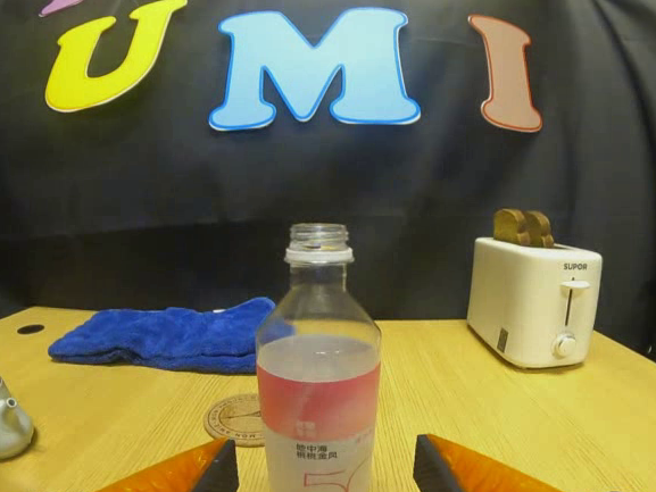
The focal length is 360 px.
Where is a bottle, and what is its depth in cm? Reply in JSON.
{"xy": [317, 338], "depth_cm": 13.8}
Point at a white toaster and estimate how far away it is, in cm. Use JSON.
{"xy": [534, 283], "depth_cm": 35.3}
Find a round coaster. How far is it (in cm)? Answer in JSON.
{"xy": [232, 419], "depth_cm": 30.3}
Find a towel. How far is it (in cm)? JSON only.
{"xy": [176, 338], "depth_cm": 44.7}
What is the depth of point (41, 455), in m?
0.21
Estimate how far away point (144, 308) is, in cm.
64.9
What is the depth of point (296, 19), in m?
0.50
